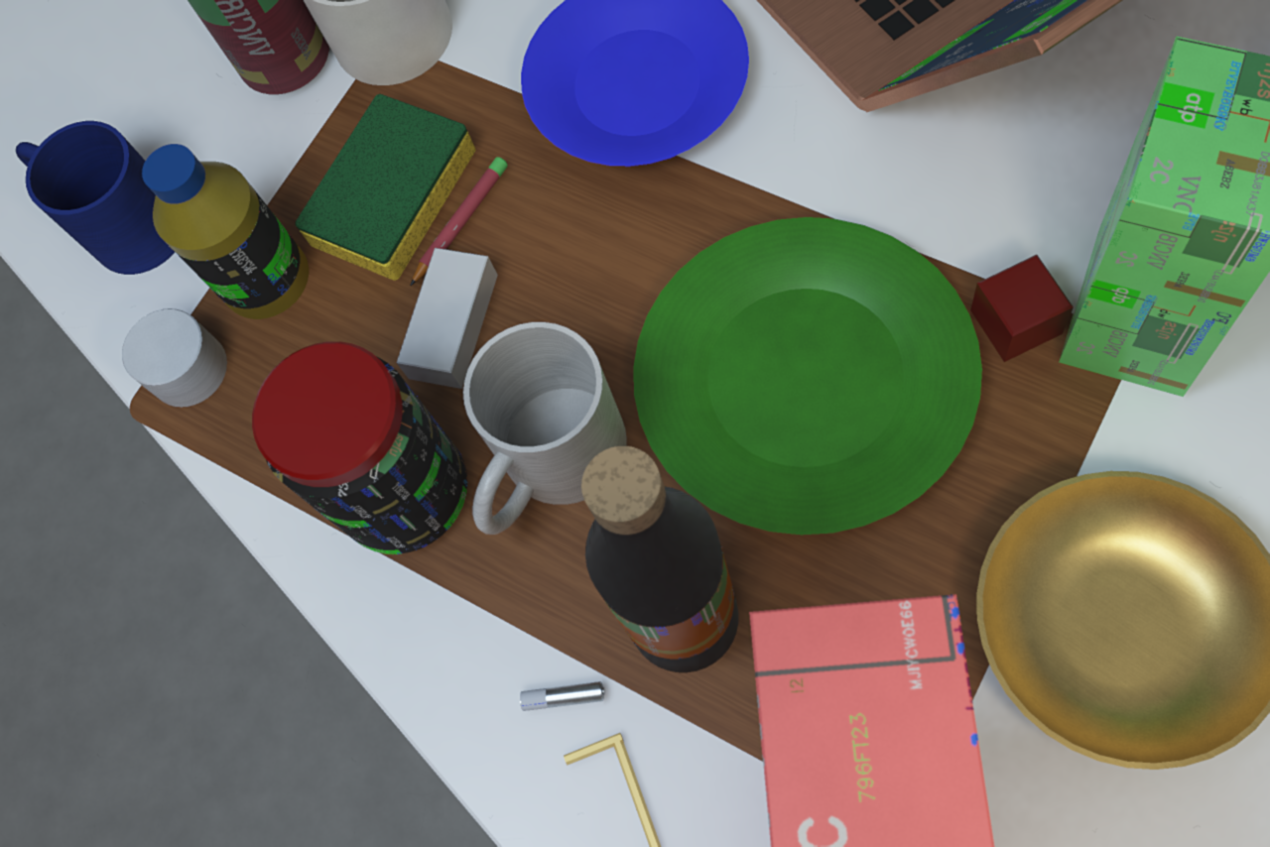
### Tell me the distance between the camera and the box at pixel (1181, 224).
Approx. 0.554 m.

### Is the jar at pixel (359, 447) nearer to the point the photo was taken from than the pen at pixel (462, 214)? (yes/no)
Yes.

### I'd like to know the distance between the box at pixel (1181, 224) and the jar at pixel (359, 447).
Approx. 0.387 m.

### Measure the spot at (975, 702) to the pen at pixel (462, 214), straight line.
Approx. 0.418 m.

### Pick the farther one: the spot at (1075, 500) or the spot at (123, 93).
The spot at (123, 93).

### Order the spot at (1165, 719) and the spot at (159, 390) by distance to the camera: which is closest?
The spot at (1165, 719).

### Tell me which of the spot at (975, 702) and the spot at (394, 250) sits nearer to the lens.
The spot at (975, 702).

